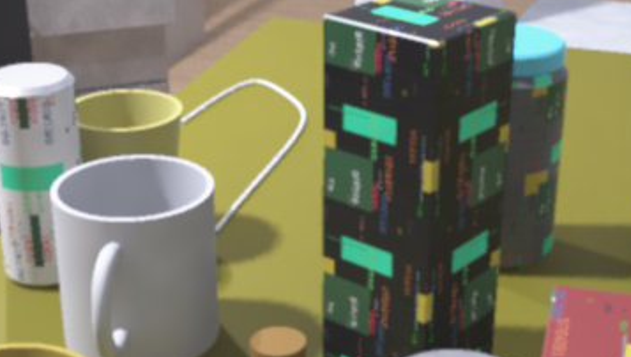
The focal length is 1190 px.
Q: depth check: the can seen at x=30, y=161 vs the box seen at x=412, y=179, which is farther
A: the can
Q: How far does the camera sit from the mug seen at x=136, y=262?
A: approximately 64.8 cm
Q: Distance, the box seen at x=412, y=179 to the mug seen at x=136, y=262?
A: approximately 16.2 cm
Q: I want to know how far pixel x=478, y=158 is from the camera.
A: approximately 61.2 cm
